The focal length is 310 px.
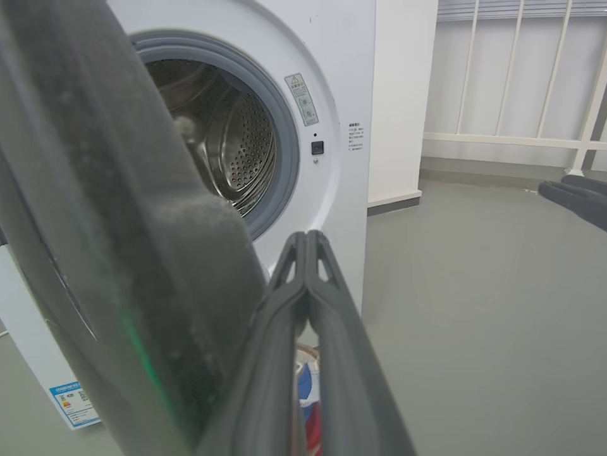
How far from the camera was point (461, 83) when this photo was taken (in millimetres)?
1677

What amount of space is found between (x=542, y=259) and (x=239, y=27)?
113.3 centimetres

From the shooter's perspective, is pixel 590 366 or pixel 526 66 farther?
pixel 526 66

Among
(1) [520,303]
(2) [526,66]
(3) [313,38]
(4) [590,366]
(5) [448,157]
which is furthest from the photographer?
(5) [448,157]

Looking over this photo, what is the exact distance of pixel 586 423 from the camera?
0.54 metres

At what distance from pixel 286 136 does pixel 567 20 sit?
1.76m

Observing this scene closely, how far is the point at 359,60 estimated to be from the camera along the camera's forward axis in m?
0.47

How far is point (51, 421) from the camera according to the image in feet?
2.04

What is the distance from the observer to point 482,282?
922mm

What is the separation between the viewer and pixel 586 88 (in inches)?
55.79

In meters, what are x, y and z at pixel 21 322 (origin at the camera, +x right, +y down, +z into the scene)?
(-0.414, 0.139, 0.460)

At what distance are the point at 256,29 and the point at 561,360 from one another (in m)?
0.90

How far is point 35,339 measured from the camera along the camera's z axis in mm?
478

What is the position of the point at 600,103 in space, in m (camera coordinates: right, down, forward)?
(1.485, -0.621, 1.391)

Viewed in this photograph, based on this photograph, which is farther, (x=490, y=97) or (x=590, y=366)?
(x=490, y=97)

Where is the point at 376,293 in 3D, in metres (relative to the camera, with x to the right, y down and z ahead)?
(0.213, 0.193, 0.909)

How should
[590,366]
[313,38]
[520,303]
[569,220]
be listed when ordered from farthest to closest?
1. [569,220]
2. [520,303]
3. [590,366]
4. [313,38]

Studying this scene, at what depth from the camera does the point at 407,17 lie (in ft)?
3.41

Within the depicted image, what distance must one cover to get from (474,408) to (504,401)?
0.07m

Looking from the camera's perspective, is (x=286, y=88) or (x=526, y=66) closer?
(x=286, y=88)

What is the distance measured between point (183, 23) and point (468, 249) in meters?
1.07

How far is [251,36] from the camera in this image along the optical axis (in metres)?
0.42

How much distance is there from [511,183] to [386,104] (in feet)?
3.21
